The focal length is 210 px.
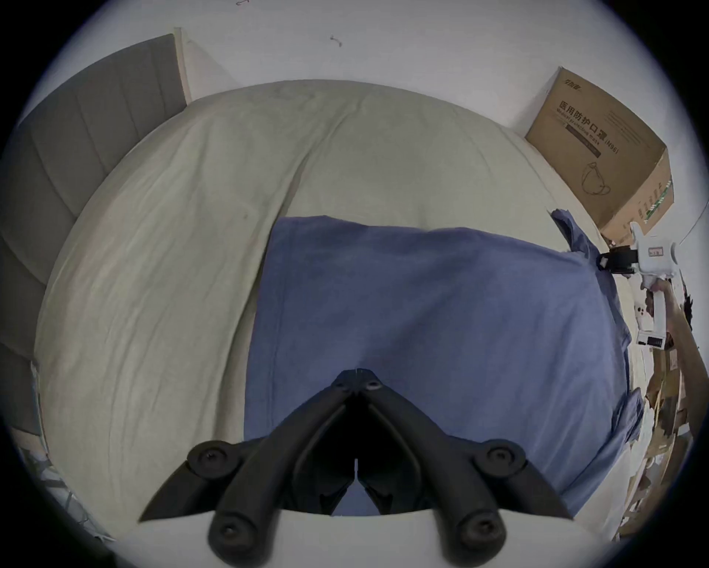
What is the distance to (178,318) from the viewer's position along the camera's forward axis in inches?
4.67

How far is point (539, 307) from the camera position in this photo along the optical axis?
0.516ft

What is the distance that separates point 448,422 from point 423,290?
0.330 feet

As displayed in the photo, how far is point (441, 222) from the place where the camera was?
191 mm

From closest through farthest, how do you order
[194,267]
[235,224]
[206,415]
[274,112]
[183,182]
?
[206,415] → [194,267] → [235,224] → [183,182] → [274,112]

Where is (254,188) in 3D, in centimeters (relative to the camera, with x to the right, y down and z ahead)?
(-10.2, -9.8, 18.4)

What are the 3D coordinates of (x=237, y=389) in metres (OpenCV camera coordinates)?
(-0.072, 0.064, 0.107)

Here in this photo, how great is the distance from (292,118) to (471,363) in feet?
1.399

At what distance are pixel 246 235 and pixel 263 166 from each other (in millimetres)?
106

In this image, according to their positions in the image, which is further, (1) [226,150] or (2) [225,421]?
(1) [226,150]

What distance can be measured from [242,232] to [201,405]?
0.137 m

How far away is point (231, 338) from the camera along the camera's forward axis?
12.0 cm

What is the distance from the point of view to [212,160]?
0.207 meters

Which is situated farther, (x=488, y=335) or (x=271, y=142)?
(x=271, y=142)

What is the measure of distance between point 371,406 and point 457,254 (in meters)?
0.145

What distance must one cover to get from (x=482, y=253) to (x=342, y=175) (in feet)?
0.534

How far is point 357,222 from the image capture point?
17.6 cm

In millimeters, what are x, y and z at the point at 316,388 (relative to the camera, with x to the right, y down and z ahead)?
(-23, 63, 117)

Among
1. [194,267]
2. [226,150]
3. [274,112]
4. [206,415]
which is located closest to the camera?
[206,415]

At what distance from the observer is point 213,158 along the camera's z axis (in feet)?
0.689

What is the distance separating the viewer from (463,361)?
0.443ft

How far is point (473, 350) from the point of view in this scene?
139mm

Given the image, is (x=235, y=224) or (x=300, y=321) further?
(x=235, y=224)
